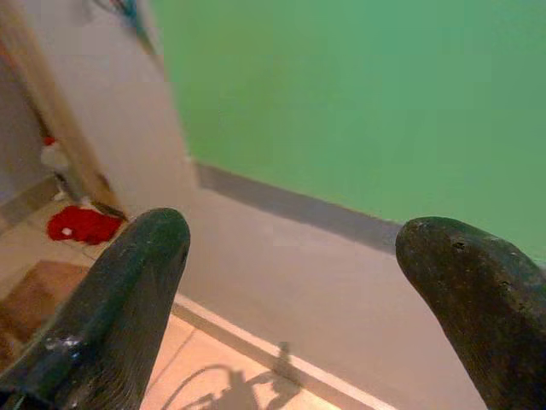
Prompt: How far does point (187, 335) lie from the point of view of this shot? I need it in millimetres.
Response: About 832 mm.

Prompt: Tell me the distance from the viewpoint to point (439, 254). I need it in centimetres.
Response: About 8.1 cm from the camera.

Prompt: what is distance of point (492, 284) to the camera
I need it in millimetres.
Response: It's 66 mm away.

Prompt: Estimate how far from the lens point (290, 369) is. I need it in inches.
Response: Maybe 28.1 in.

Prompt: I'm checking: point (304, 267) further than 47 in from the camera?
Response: no

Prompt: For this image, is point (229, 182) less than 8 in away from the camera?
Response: no

